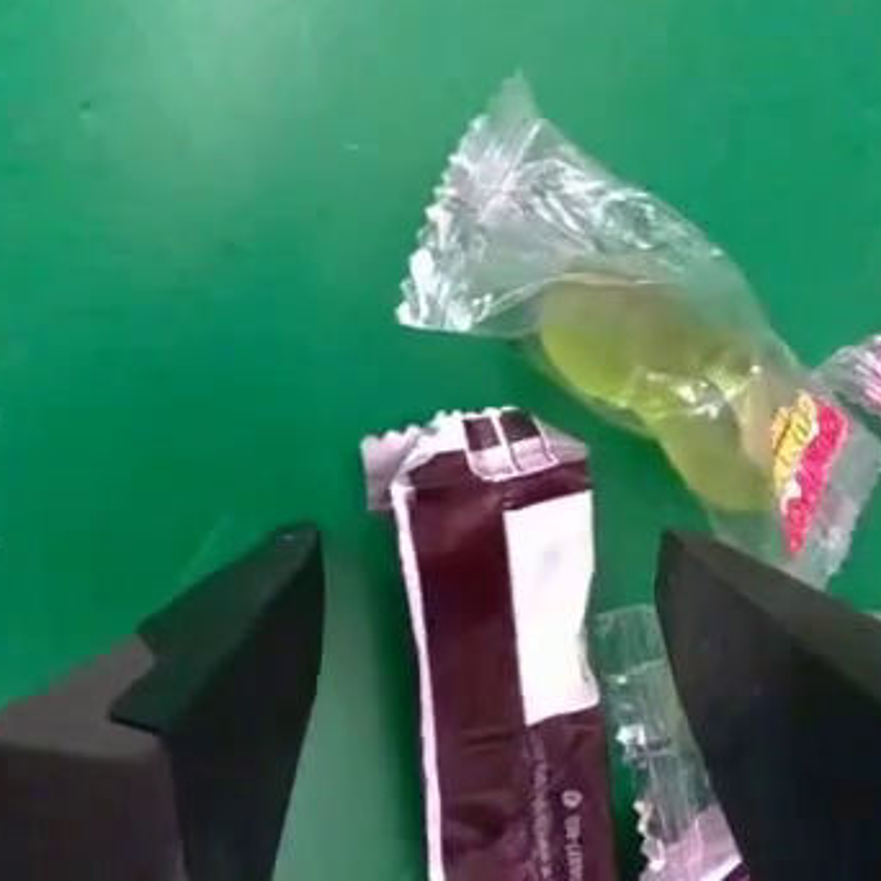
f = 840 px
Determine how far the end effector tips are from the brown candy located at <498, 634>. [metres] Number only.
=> 0.009
